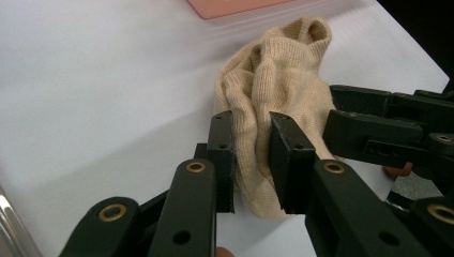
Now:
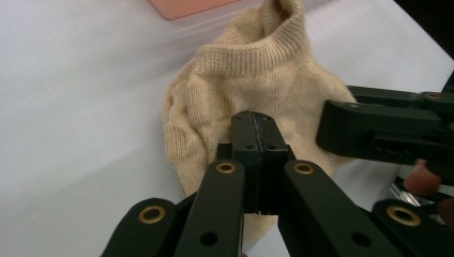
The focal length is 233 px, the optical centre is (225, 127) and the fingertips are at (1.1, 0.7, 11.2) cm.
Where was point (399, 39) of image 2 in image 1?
[400, 52]
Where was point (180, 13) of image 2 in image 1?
[215, 13]
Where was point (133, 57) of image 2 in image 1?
[175, 49]
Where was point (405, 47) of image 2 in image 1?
[404, 60]
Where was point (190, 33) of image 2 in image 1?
[222, 32]
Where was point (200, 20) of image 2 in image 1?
[231, 22]
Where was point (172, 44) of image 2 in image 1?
[208, 40]
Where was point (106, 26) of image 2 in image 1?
[153, 20]
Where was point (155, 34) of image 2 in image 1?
[194, 31]
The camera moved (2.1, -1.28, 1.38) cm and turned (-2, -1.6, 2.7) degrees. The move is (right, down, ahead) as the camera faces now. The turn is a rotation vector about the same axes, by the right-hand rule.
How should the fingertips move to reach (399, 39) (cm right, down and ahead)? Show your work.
In image 1: (400, 52)
Lens distortion: small, but the parallax is too slight for a reliable depth
Depth ≈ 26.5 cm
Right of the camera ≈ 20.1 cm
Down from the camera ≈ -10.2 cm
Offset = (right, down, depth) − fingertips = (20.1, -10.2, 26.5) − (1.1, 0.7, 11.2) = (19.0, -10.9, 15.3) cm
Would the fingertips close on that exact spot? no
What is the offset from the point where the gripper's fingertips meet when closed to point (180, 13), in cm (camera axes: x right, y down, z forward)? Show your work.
In image 1: (215, 13)
Lens distortion: small
Corrected for the turn = (215, 13) rotated by (2, 1.6, -2.7) degrees = (216, 3)
Disparity in x = 216 − 180 = 36 px
Pixels from centre = 216 − 225 = -9 px
Depth = (focal length × move right − pixels from centre × move ahead) / disparity = (233 × 2.1 − (-9) × 1.38) / 36 = (489.3 − (-12.42)) / 36 = 501.72 / 36 = 13.9 cm
Right of the camera = (x − centre x) × depth / focal length = (180 − 225) × 13.9 / 233 = -2.7 cm
Down from the camera = (y − centre y) × depth / focal length = (13 − 127) × 13.9 / 233 = -6.8 cm
Offset = (right, down, depth) − fingertips = (-2.7, -6.8, 13.9) − (1.1, 0.7, 11.2) = (-3.8, -7.5, 2.7) cm
Would the fingertips close on that exact spot? no
